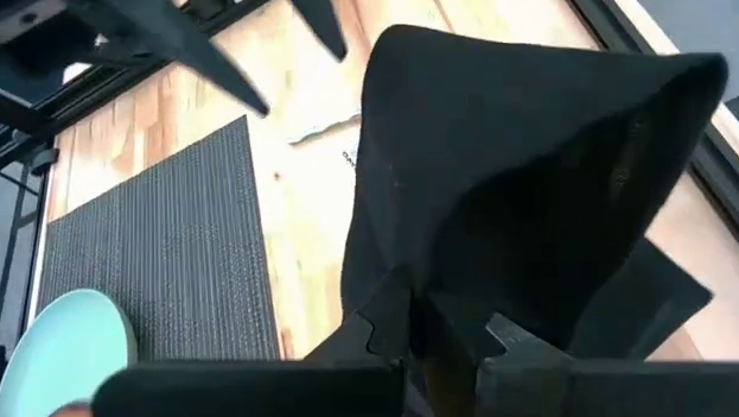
In camera coordinates, the spot at pixel [689, 290] has a depth of 9.3 inches.
Measured point to point, the spot at pixel [518, 24] and the spot at pixel [689, 290] are 10.2 inches apart.
The camera is separated from the spot at pixel [273, 337] by 13.8 inches.
The spot at pixel [247, 21] is at a depth of 20.8 inches.
In the comparison between the spot at pixel [708, 207] and the spot at pixel [223, 299], the closer to the camera is the spot at pixel [708, 207].
The real-world distance between the spot at pixel [48, 145] and the spot at pixel [223, 299] is approximately 19.6 inches.
The camera is separated from the spot at pixel [518, 24] by 14.0 inches.
